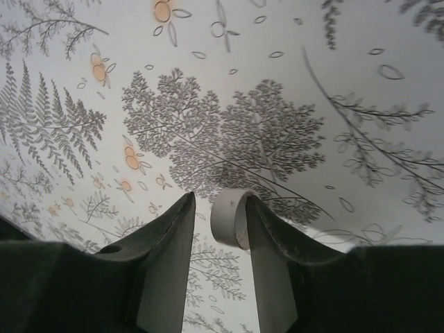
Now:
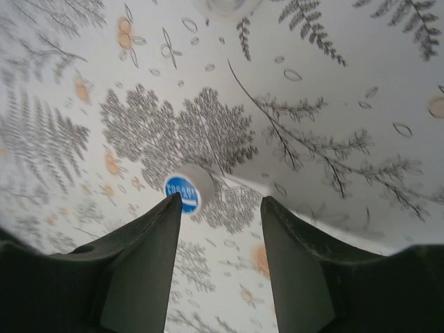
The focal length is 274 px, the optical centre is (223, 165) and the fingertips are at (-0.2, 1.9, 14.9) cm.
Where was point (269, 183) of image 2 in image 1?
[333, 196]
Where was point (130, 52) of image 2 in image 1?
[168, 27]
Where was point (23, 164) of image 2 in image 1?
[22, 148]
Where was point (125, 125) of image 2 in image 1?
[152, 115]
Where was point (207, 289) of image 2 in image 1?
[234, 297]
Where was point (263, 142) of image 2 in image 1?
[334, 150]
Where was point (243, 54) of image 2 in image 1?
[326, 41]
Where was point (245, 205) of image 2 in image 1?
[297, 217]
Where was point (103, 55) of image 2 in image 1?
[130, 29]
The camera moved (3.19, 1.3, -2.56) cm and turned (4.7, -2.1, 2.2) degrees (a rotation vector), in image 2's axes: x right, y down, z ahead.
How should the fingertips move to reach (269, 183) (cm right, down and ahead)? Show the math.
Match in image 1: (333, 196)
Lens distortion: small
With the camera's turn undone = (333, 196) rotated by (-4.7, 2.1, -2.2) degrees = (348, 215)
Parallax in x = 348 - 269 = 79 px
Pixels from centre = 348 - 223 = 125 px
Depth = (focal length * move right - pixels from centre * move ahead) / parallax = (274 * 3.19 - 125 * (-2.56)) / 79 = (874.06 - (-320)) / 79 = 1194.06 / 79 = 15.1 cm
Right of the camera = (x - centre x) * depth / focal length = (269 - 223) * 15.1 / 274 = 2.5 cm
Down from the camera = (y - centre y) * depth / focal length = (183 - 165) * 15.1 / 274 = 1.0 cm
From the fingertips = (right, down, depth) - fingertips = (2.5, 1.0, 15.1) - (-0.2, 1.9, 14.9) = (2.7, -0.9, 0.2) cm
Between the fingers? maybe
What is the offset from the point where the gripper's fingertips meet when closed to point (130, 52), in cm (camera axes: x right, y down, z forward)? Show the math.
Match in image 1: (168, 27)
Lens distortion: small
With the camera's turn undone = (168, 27) rotated by (-4.7, 2.1, -2.2) degrees = (176, 57)
Parallax in x = 176 - 130 = 46 px
Pixels from centre = 176 - 223 = -47 px
Depth = (focal length * move right - pixels from centre * move ahead) / parallax = (274 * 3.19 - (-47) * (-2.56)) / 46 = (874.06 - 120.32) / 46 = 753.74 / 46 = 16.4 cm
Right of the camera = (x - centre x) * depth / focal length = (130 - 223) * 16.4 / 274 = -5.6 cm
Down from the camera = (y - centre y) * depth / focal length = (52 - 165) * 16.4 / 274 = -6.8 cm
From the fingertips = (right, down, depth) - fingertips = (-5.6, -6.8, 16.4) - (-0.2, 1.9, 14.9) = (-5.4, -8.7, 1.5) cm
Between the fingers? no
